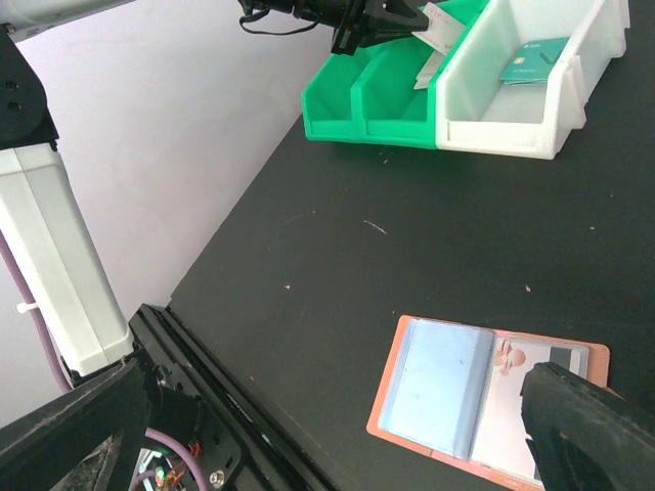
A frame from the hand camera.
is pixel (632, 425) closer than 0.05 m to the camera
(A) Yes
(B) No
(B)
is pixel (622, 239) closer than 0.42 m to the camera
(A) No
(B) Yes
(B)
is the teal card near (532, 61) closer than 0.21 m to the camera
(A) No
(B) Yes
(A)
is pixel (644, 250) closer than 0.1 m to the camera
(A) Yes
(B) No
(B)
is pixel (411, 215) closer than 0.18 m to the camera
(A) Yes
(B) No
(B)
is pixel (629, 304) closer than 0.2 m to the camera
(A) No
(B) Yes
(A)
